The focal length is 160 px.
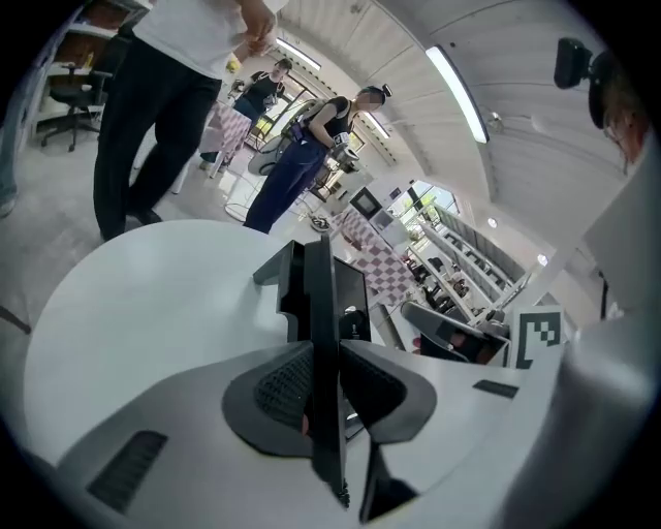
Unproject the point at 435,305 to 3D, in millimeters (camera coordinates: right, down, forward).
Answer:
(2529, 925, 3141)

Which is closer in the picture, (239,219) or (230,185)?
(239,219)

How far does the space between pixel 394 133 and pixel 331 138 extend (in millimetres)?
3813

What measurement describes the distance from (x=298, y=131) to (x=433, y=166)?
392.6cm

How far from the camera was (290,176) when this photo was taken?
0.98 meters

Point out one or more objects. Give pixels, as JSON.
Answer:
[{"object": "thin black telephone handset", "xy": [320, 301]}]

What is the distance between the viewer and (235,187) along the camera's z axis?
1.73 metres

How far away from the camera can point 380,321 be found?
2097 millimetres

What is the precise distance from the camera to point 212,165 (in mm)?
1491

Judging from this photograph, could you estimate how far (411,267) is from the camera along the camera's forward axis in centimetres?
382.2

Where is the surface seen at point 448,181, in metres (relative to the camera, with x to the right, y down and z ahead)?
(2.866, -1.985, 2.839)

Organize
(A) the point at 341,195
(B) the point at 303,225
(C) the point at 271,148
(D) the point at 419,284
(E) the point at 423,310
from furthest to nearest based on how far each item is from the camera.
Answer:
(A) the point at 341,195
(D) the point at 419,284
(B) the point at 303,225
(C) the point at 271,148
(E) the point at 423,310

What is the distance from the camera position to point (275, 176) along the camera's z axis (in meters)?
0.97

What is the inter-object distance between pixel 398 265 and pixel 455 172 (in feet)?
10.40

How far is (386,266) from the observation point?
121.2cm

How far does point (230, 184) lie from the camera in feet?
5.52

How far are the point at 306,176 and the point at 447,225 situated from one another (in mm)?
2841

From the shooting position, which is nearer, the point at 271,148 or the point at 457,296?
the point at 271,148
